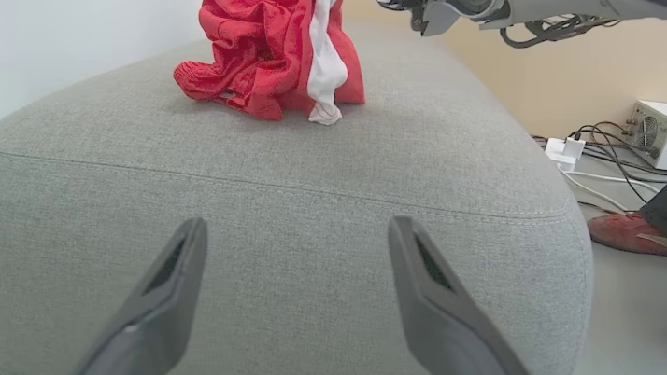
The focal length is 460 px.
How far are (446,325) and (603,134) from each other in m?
1.74

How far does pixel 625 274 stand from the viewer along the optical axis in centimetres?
90.6

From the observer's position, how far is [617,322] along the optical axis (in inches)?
30.23

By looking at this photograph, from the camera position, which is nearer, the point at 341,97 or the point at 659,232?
the point at 341,97

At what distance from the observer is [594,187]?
4.229 ft

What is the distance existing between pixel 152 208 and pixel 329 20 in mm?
223

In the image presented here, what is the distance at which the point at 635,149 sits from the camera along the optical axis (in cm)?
153.7

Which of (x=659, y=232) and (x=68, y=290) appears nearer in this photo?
(x=68, y=290)

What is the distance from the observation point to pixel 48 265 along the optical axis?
33.6 cm

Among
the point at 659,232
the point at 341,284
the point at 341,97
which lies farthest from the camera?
the point at 659,232

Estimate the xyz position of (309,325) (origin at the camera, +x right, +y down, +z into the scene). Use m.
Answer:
(-0.018, 0.104, 0.336)

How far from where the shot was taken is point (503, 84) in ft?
5.11

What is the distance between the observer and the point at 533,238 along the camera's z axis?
33.6cm

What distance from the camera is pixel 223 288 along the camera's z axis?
329 mm

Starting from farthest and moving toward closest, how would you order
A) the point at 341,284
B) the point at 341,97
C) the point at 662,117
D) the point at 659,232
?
the point at 662,117 > the point at 659,232 > the point at 341,97 > the point at 341,284

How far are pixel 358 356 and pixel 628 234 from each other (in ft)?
2.85

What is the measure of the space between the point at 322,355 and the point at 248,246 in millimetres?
104

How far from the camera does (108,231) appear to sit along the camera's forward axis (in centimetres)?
33.0

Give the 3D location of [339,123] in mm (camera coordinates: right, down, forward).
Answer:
(5, -54, 399)

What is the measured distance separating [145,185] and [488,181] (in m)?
0.26

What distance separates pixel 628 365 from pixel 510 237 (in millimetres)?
512

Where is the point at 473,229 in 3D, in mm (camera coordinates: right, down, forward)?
(100, 31, 336)

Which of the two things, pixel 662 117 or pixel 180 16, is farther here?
pixel 662 117
